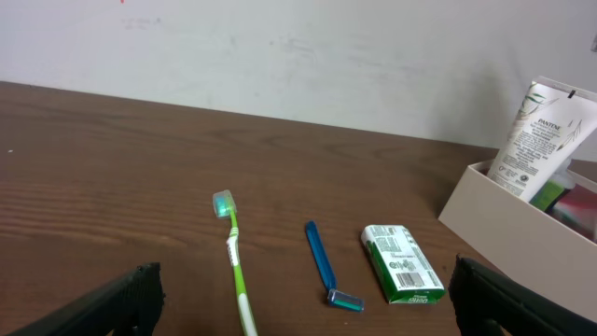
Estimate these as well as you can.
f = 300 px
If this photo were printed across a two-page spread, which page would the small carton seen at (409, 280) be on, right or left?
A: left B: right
B: right
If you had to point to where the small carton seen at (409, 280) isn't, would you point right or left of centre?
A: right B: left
B: left
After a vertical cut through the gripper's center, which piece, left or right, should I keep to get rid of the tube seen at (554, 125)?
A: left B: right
A: left
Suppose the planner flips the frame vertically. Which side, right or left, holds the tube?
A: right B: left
A: right
